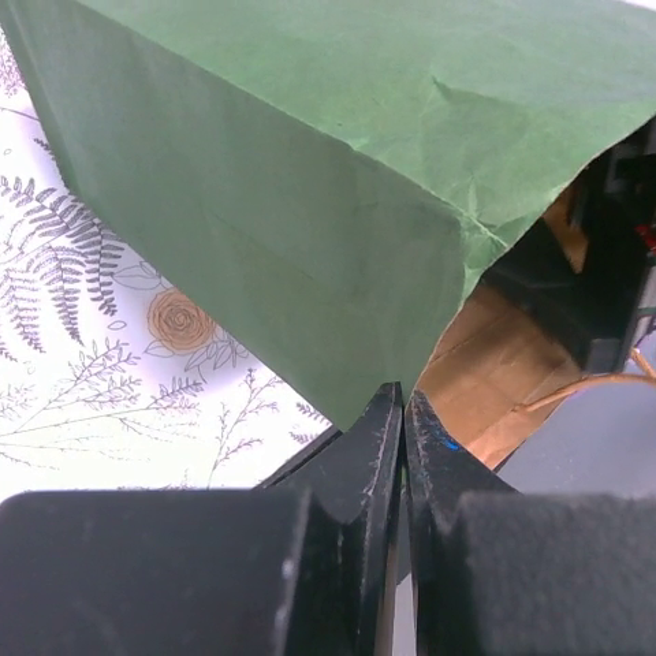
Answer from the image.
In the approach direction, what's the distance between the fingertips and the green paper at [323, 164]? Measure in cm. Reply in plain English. 3.3 cm along the approach axis.
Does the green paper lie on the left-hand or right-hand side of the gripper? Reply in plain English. I'm going with left.
